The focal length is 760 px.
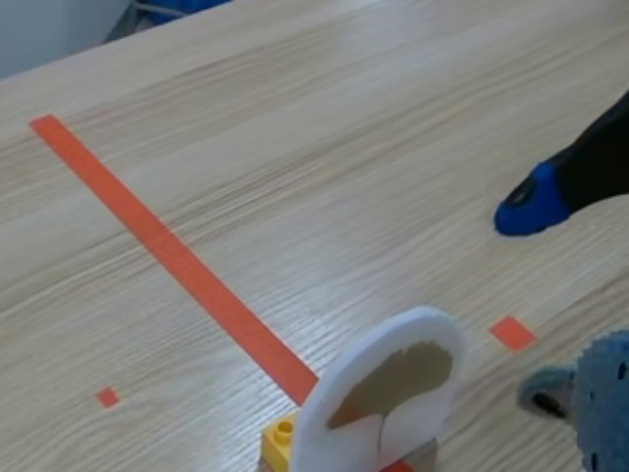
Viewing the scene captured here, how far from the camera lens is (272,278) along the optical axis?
437 millimetres

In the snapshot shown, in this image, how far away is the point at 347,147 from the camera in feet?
1.770

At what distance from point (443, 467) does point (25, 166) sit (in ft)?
1.065

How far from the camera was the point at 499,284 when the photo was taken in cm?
45.3

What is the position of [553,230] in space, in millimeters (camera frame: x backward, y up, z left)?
(-494, 2, -146)

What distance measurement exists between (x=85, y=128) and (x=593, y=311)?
1.140 feet

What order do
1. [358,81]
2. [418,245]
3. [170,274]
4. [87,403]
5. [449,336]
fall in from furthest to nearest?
[358,81] > [418,245] > [170,274] > [87,403] > [449,336]

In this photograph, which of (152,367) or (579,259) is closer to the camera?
(152,367)

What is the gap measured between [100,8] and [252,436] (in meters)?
1.671

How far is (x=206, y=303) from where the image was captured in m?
0.417

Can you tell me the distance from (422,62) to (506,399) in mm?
327

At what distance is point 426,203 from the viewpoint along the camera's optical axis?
502mm

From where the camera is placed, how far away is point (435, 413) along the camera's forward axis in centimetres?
34.8

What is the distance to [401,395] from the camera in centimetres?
31.9

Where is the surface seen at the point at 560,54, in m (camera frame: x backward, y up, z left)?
(-0.662, 0.143, -0.196)

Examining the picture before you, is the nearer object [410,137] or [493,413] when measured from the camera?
[493,413]

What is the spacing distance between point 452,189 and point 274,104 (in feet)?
0.483

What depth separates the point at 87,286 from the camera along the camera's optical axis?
41.8cm

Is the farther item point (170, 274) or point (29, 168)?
point (29, 168)

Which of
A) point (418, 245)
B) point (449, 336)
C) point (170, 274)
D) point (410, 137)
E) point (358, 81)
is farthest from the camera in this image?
point (358, 81)

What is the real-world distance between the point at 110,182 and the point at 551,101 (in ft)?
1.099

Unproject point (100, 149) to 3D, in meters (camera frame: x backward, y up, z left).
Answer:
(-0.512, 0.059, 0.145)

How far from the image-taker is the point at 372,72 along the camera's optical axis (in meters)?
0.617
